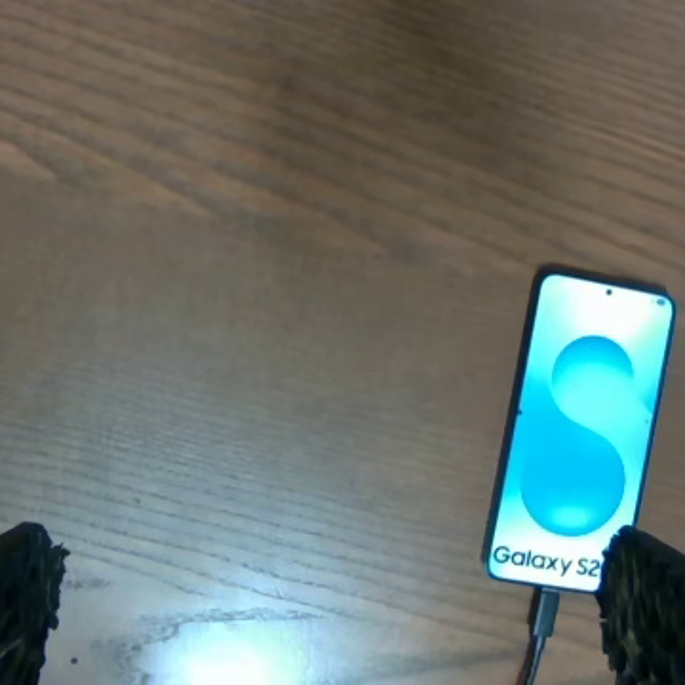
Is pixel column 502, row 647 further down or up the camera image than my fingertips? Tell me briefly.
Pixel column 502, row 647 is further down in the camera image.
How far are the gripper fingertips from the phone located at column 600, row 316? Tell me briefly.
My estimate: 256 mm.
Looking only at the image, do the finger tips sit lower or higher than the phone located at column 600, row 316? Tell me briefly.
The finger tips are lower in the image.
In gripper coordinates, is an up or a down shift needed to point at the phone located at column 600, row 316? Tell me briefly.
The gripper should go down.
